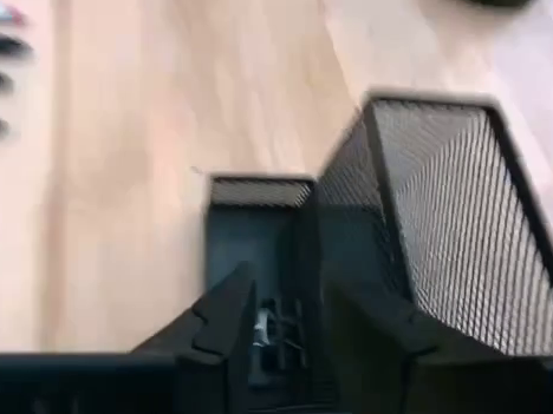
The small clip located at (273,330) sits nineteen centimetres from the camera.
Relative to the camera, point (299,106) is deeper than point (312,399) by eight centimetres.
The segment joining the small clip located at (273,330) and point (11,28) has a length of twenty-five centimetres.
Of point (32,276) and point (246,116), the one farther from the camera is point (246,116).
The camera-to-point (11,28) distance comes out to twenty-three centimetres.
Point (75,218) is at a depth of nineteen centimetres.
